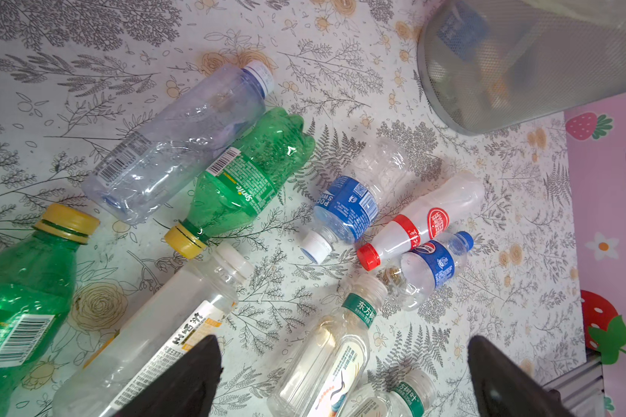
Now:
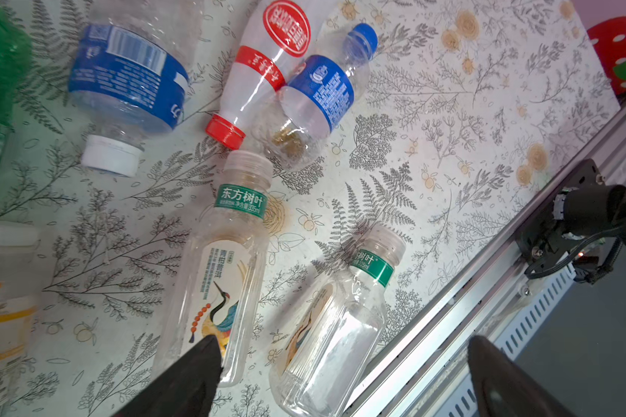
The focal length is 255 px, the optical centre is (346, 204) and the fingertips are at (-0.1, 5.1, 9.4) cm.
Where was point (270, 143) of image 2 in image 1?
[389, 275]
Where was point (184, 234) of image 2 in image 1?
[308, 307]
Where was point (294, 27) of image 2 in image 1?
[441, 226]
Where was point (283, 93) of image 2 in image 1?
[412, 255]
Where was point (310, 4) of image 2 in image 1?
[452, 216]
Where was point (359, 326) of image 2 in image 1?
out of view
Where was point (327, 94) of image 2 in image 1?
[441, 277]
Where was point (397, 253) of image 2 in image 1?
[429, 400]
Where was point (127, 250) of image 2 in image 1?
[274, 299]
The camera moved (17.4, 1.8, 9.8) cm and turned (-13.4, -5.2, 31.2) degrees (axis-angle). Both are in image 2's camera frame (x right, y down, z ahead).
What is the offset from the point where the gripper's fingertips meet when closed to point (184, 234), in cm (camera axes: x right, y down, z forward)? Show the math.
Same point in image 1: (308, 307)
Lens distortion: small
With the camera's turn undone = (308, 307) rotated by (13.4, 5.2, -31.2) degrees = (372, 243)
Shift in x = 372 - 184 = 188 px
Pixels from centre = 372 - 346 = 26 px
Depth = (focal length · move right - pixels from centre · move ahead) / shift = (255 · 17.4 - 26 · 9.8) / 188 = (4437 - 254.8) / 188 = 4182.2 / 188 = 22.2 cm
Right of the camera = (x - centre x) · depth / focal length = (184 - 346) · 22.2 / 255 = -14.1 cm
Down from the camera = (y - centre y) · depth / focal length = (234 - 204) · 22.2 / 255 = 2.6 cm
From the fingertips = (right, down, depth) - fingertips = (-14.1, 2.6, 22.2) - (-0.1, 5.1, 9.4) = (-14.0, -2.5, 12.8) cm
Would the fingertips close on that exact spot? no
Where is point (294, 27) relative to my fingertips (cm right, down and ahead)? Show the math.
Same point in image 1: (441, 226)
Lens distortion: small
With the camera's turn undone = (441, 226) rotated by (13.4, 5.2, -31.2) degrees = (452, 106)
Shift in x = 452 - 294 = 158 px
Pixels from centre = 452 - 346 = 106 px
Depth = (focal length · move right - pixels from centre · move ahead) / shift = (255 · 17.4 - 106 · 9.8) / 158 = (4437 - 1038.8) / 158 = 3398.2 / 158 = 21.5 cm
Right of the camera ≈ -4.4 cm
Down from the camera ≈ -14.0 cm
From the fingertips = (right, down, depth) - fingertips = (-4.4, -14.0, 21.5) - (-0.1, 5.1, 9.4) = (-4.3, -19.1, 12.1) cm
Would the fingertips close on that exact spot? no
